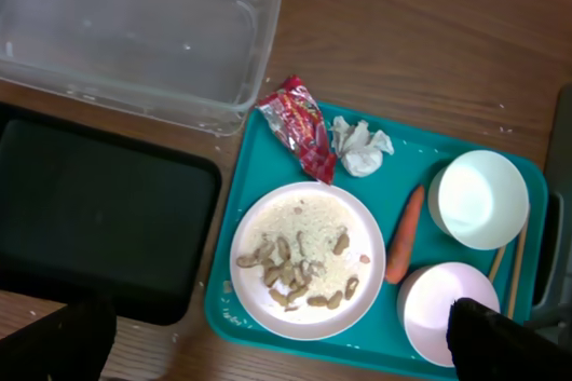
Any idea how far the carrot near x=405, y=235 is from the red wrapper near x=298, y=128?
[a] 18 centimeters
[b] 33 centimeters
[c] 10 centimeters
a
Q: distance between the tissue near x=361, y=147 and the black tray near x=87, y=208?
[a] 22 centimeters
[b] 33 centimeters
b
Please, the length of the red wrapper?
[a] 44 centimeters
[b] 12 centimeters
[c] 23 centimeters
b
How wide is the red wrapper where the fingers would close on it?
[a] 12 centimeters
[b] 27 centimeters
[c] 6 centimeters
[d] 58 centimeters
c
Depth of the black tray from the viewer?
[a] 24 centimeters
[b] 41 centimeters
b
